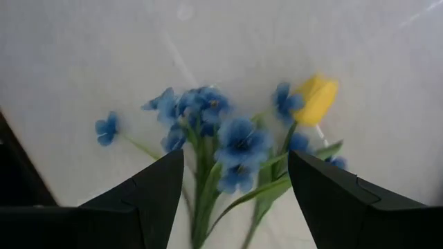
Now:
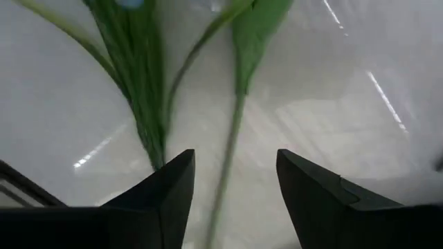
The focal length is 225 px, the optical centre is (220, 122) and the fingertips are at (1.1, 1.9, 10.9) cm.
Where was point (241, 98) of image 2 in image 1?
[254, 226]
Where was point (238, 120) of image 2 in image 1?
[251, 235]
